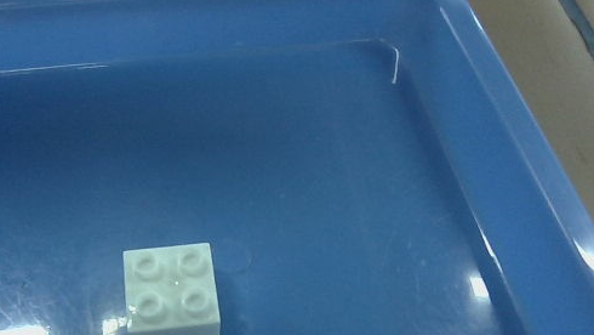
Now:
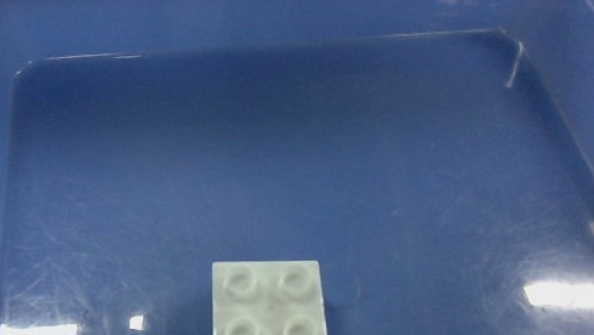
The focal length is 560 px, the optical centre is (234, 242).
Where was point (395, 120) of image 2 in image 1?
[287, 118]
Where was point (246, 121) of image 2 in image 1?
[162, 123]
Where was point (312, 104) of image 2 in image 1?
[218, 107]
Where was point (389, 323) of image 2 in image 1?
[272, 284]
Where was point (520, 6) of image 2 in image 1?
[395, 18]
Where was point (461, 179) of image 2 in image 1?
[338, 166]
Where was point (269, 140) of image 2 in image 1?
[181, 138]
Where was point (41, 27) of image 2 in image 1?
out of view
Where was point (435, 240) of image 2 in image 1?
[314, 217]
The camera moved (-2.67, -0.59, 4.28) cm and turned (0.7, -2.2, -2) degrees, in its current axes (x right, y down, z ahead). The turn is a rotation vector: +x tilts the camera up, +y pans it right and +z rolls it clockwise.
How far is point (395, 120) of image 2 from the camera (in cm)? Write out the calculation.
Match in image 1: (287, 118)
Lens distortion: small
With the camera's turn undone = (287, 118) rotated by (-0.7, 2.2, 2) degrees = (313, 127)
Shift in x = 313 - 395 = -82 px
Pixels from centre = 313 - 234 = 79 px
Depth = (focal length * move right - pixels from centre * move ahead) / shift = (560 * (-2.67) - 79 * 4.28) / (-82) = (-1495.2 - 338.12) / (-82) = -1833.32 / (-82) = 22.4 cm
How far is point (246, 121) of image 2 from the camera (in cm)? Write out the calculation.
Match in image 1: (162, 123)
Lens distortion: small
With the camera's turn undone = (162, 123) rotated by (-0.7, 2.2, 2) degrees = (188, 129)
Shift in x = 188 - 246 = -58 px
Pixels from centre = 188 - 234 = -46 px
Depth = (focal length * move right - pixels from centre * move ahead) / shift = (560 * (-2.67) - (-46) * 4.28) / (-58) = (-1495.2 - (-196.88)) / (-58) = -1298.32 / (-58) = 22.4 cm
